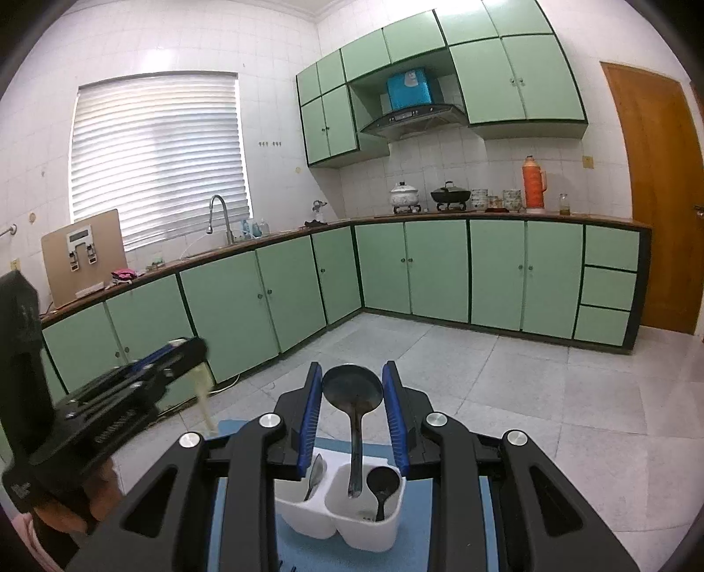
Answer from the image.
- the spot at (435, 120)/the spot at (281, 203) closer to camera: the spot at (435, 120)
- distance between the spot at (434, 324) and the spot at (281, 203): 1.6 m
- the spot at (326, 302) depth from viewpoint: 2.0 m
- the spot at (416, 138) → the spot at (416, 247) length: 1.1 m
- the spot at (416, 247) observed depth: 1.8 m
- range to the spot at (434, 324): 1.9 m
